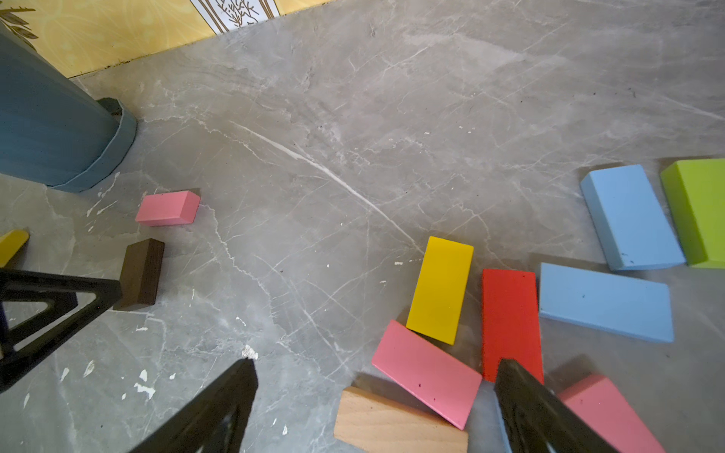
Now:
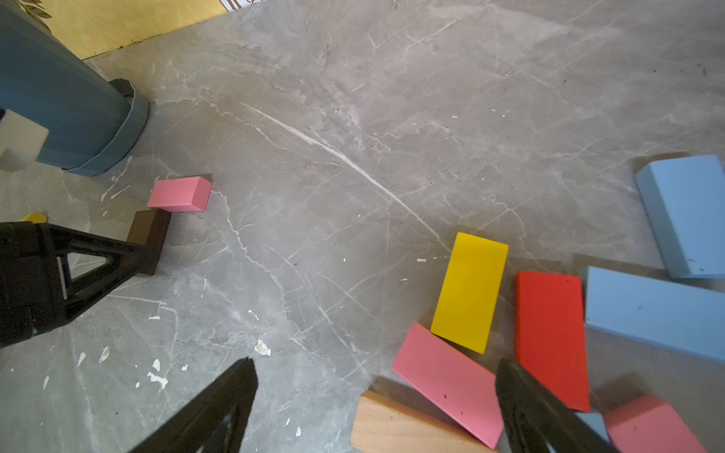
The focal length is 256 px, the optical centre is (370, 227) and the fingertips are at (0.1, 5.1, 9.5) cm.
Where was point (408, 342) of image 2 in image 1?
[386, 338]
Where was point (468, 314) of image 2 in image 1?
[439, 310]
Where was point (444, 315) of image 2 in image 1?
[418, 311]
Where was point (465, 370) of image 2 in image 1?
[437, 360]
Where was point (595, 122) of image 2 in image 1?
[547, 137]
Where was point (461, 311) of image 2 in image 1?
[433, 307]
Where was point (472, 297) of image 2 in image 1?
[443, 294]
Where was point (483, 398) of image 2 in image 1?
[454, 384]
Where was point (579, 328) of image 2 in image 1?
[534, 318]
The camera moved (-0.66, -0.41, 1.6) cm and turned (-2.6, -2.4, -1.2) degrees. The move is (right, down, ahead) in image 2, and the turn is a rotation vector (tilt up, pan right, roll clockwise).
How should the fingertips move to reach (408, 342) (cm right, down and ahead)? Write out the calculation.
Same point in image 1: (386, 338)
Lens distortion: small
Corrected for the turn = (386, 338) rotated by (2.6, 2.4, 1.2) degrees = (394, 325)
Disparity in y = 325 - 342 = -17 px
Pixels from centre = 325 - 227 = 98 px
Depth = (focal length * move down - pixels from centre * move ahead) / disparity = (256 * (-0.41) - 98 * 1.6) / (-17) = (-104.96 - 156.8) / (-17) = -261.76 / (-17) = 15.4 cm
Right of the camera ≈ 2.3 cm
Down from the camera ≈ 6.4 cm
From the fingertips = (right, down, depth) - fingertips = (2.3, 6.4, 15.4) - (0.1, 5.1, 9.5) = (2.2, 1.3, 5.9) cm
If I closed now, would that point be between the fingertips? no
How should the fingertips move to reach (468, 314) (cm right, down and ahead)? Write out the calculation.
Same point in image 1: (439, 310)
Lens distortion: small
Corrected for the turn = (439, 310) rotated by (2.6, 2.4, 1.2) degrees = (448, 300)
Disparity in x = 448 - 468 = -20 px
Pixels from centre = 448 - 370 = 78 px
Depth = (focal length * move right - pixels from centre * move ahead) / disparity = (256 * (-0.66) - 78 * 1.6) / (-20) = (-168.96 - 124.8) / (-20) = -293.76 / (-20) = 14.7 cm
Right of the camera ≈ 5.6 cm
Down from the camera ≈ 4.7 cm
From the fingertips = (right, down, depth) - fingertips = (5.6, 4.7, 14.7) - (0.1, 5.1, 9.5) = (5.5, -0.4, 5.2) cm
If I closed now, would that point be between the fingertips? no
